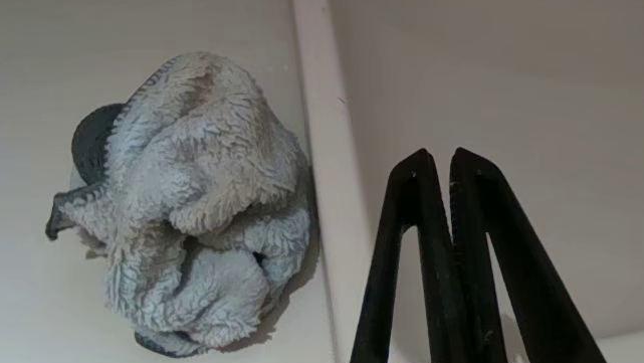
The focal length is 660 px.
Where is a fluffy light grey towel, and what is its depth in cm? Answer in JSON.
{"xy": [190, 214], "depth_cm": 21.5}
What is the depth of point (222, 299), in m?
0.232
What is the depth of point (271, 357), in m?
0.249
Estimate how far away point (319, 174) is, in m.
0.219
